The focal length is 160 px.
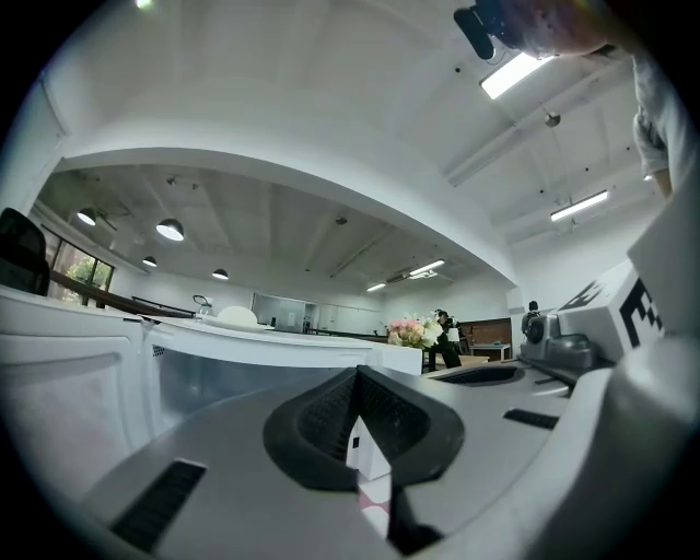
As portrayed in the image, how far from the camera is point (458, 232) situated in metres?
2.073

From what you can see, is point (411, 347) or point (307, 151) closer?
point (411, 347)

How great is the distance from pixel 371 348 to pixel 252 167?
1551mm

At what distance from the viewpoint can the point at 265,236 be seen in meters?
4.078

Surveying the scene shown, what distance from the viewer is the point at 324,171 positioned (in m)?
1.256

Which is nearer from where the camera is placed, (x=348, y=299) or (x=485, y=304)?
(x=485, y=304)

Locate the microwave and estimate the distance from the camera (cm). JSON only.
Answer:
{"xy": [218, 356], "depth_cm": 16.7}

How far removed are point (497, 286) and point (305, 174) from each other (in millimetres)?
5030

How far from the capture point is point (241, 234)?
3908mm

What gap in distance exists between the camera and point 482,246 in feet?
7.975

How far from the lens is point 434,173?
7.117ft

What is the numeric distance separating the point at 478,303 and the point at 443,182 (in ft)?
11.334

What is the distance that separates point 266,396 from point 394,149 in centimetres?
266.3

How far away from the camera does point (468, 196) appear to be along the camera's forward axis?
2.458 metres

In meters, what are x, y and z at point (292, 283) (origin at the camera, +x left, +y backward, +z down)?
(2.003, -5.434, 0.032)

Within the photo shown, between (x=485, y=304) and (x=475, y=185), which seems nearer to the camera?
(x=475, y=185)

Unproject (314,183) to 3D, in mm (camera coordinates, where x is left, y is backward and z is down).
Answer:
(311, -1249, -841)

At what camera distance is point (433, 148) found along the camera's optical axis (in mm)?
1889
